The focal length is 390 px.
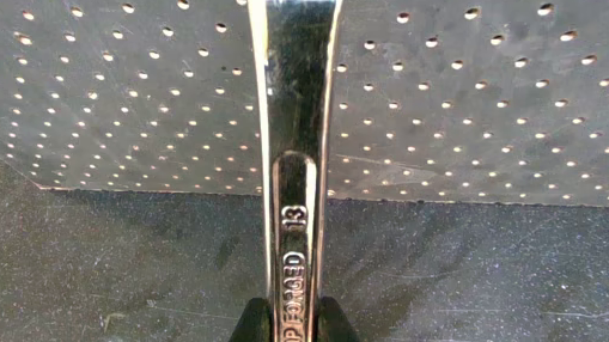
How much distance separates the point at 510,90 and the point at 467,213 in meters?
0.115

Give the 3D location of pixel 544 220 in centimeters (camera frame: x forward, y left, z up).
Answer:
(27.1, -16.3, -3.4)

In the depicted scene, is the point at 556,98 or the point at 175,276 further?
the point at 175,276

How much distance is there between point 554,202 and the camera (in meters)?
0.270

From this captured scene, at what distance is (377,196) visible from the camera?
288 mm

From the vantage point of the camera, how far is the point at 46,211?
0.326 metres

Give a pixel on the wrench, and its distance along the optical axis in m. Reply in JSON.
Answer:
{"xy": [293, 107], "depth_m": 0.063}

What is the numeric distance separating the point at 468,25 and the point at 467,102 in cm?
4.7

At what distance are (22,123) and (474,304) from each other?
1.059ft

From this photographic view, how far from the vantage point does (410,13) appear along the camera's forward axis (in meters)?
0.159

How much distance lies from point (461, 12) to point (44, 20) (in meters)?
0.186

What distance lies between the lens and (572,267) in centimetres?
25.5

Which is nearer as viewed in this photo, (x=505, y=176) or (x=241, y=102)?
(x=241, y=102)

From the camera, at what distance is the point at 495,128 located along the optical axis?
212 mm

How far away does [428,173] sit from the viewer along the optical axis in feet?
0.840

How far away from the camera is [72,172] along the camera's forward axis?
12.00 inches

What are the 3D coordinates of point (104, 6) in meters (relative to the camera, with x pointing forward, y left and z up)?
(0.168, 0.089, 0.073)

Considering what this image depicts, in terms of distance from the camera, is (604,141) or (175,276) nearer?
(604,141)

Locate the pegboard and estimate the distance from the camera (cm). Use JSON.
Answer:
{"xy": [506, 84], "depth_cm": 18.6}
